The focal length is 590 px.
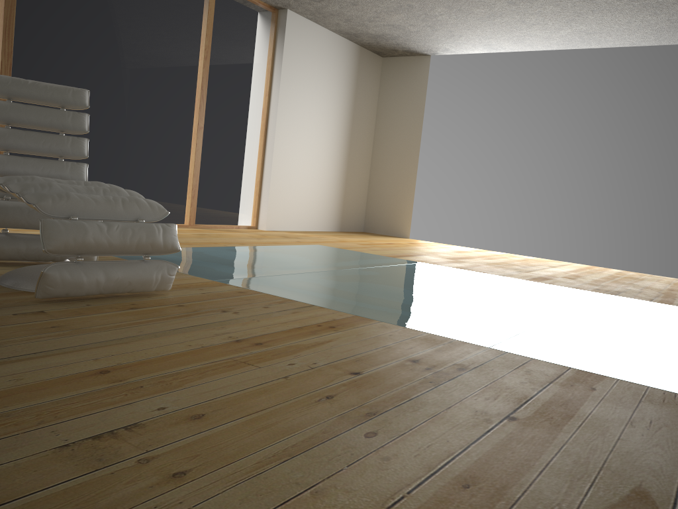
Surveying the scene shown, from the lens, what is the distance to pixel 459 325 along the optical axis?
8.25 ft

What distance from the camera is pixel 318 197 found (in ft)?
24.1

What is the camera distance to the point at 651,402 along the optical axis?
1702 millimetres

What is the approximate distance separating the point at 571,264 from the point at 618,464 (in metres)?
5.64

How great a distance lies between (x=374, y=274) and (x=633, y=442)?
253 cm

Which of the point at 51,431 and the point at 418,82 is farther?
the point at 418,82

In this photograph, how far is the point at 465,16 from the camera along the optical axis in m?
6.05

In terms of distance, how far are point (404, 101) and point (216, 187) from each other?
317 centimetres

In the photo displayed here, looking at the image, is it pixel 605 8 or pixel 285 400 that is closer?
pixel 285 400

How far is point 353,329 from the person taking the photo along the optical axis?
223 centimetres

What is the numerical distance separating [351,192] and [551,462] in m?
6.85

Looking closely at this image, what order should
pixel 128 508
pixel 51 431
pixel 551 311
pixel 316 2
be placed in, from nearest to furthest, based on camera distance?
pixel 128 508
pixel 51 431
pixel 551 311
pixel 316 2

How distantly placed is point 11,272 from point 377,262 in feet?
8.91

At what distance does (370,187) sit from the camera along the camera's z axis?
830 centimetres

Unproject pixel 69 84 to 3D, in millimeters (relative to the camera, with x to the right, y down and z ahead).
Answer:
(-2141, -1208, 4657)

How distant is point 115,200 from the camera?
2367 millimetres

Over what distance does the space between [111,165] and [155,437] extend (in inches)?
172

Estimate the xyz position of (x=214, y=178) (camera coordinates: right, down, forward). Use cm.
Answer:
(-128, -60, 607)

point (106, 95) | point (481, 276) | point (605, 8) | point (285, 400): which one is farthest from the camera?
point (605, 8)

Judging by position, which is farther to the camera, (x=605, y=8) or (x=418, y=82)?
(x=418, y=82)

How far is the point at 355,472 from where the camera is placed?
1073 millimetres

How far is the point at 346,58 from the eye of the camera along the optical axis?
748cm

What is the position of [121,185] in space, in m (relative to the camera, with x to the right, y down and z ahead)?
(-1.92, -0.45, 5.17)
